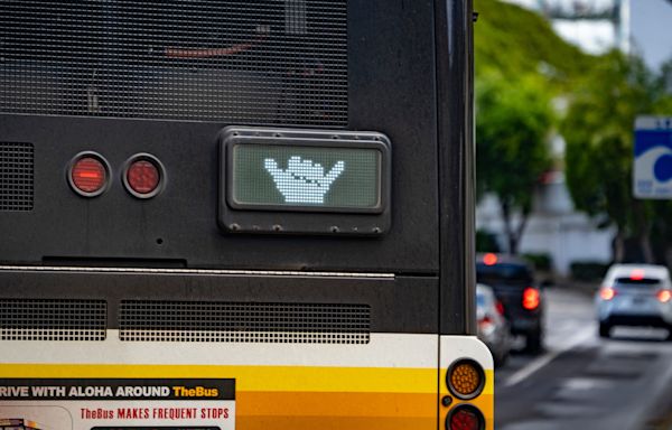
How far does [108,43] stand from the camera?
5.42 m

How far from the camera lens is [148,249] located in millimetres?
5312

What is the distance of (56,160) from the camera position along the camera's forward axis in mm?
5273

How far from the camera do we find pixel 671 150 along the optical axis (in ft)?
59.2

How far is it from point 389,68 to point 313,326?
3.13 ft

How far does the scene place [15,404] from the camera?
5195 millimetres

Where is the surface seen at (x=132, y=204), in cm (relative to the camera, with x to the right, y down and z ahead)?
(-69, -4, 531)

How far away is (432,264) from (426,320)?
0.20 m

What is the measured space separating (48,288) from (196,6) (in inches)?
43.5

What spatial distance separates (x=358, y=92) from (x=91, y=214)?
1040 mm

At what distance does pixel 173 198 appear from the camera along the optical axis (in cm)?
535

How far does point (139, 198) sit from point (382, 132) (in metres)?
0.89

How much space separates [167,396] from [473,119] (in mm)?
1471

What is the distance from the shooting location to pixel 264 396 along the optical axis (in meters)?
5.36

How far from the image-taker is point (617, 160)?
55.1m

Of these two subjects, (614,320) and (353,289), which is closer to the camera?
(353,289)

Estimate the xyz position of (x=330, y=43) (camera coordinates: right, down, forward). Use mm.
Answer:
(-18, -609, 5574)

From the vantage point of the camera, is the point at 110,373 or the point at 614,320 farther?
the point at 614,320

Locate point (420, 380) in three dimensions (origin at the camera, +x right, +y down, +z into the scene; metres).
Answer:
(0.29, 0.57, 5.45)

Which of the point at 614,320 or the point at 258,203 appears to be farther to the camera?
the point at 614,320

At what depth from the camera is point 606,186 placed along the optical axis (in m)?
55.1
